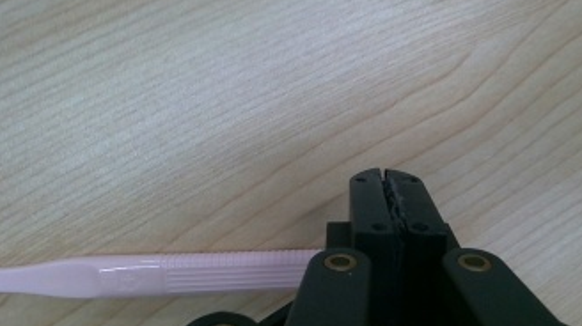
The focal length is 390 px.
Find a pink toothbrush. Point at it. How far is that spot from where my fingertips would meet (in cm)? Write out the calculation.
Where the fingertips would meet: at (378, 203), depth ≈ 11.2 cm
Pink toothbrush: at (146, 273), depth ≈ 11.7 cm
Ahead = object depth − fingertip depth = 11.7 − 11.2 = 0.5 cm
Right of the fingertips ≈ -7.1 cm
Down from the fingertips ≈ 2.2 cm
Straight-line distance = √(ahead² + right² + down²) = √(0.5² + (-7.1)² + 2.2²) = 7.4 cm
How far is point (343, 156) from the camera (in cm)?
12.4
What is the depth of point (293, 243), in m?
0.124
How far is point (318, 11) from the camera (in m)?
0.118
